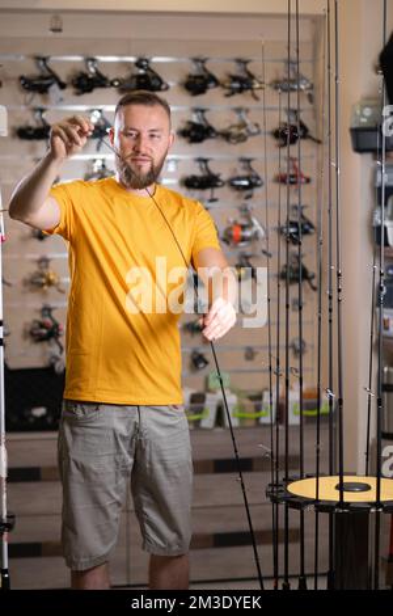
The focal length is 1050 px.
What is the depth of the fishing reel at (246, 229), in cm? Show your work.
Opposite edges: (240, 207), (265, 240)
Real size ≈ 22.0 cm
Size in the image = √((265 − 240)² + (240 − 207)²) = 41 px
Depth = focal length × real size ÷ size in the image = 1050 × 22.0 ÷ 41 = 563.4 cm
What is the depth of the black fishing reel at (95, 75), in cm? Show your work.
Opposite edges: (85, 58), (116, 87)
Real size ≈ 22.1 cm
Size in the image = √((116 − 85)² + (87 − 58)²) = 42 px
Depth = focal length × real size ÷ size in the image = 1050 × 22.1 ÷ 42 = 552.5 cm
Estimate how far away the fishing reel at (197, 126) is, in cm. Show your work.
Opposite edges: (177, 133), (217, 133)
Real size ≈ 21.1 cm
Size in the image = 217 − 177 = 40 px
Depth = focal length × real size ÷ size in the image = 1050 × 21.1 ÷ 40 = 553.9 cm
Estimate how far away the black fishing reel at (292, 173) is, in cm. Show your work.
Opposite edges: (274, 179), (311, 179)
Real size ≈ 19.8 cm
Size in the image = 311 − 274 = 37 px
Depth = focal length × real size ÷ size in the image = 1050 × 19.8 ÷ 37 = 561.9 cm
